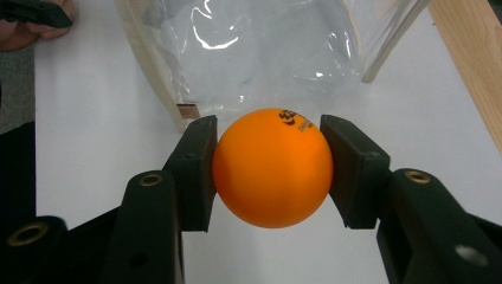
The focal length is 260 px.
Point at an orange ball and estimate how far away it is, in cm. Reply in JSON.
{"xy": [272, 161], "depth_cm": 8.2}
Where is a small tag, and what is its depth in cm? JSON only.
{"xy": [188, 110], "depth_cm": 24.4}
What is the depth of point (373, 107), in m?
0.291
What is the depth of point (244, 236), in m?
0.260
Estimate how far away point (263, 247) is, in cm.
25.6
